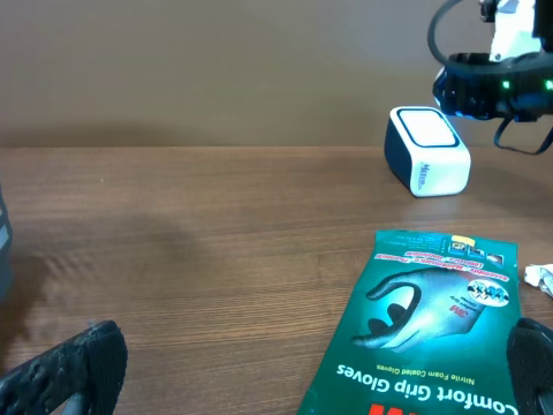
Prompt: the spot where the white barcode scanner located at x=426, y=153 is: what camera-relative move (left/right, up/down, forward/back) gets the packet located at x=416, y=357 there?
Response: Right 0.07m / up 0.17m / forward 0.22m.

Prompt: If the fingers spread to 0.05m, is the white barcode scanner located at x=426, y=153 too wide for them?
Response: Yes.

